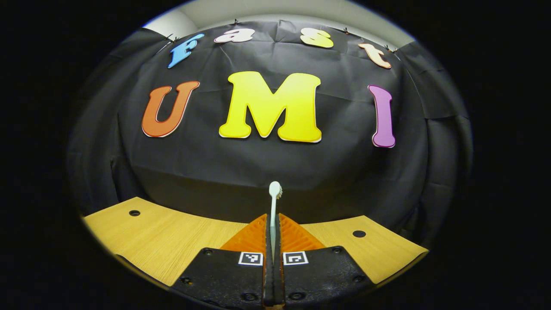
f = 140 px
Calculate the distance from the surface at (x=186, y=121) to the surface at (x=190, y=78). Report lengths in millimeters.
242
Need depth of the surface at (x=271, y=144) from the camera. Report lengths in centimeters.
43.7
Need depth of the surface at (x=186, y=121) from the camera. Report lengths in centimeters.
40.7
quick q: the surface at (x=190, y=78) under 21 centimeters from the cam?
No
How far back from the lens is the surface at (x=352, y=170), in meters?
0.444
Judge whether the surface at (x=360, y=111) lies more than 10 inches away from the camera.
Yes
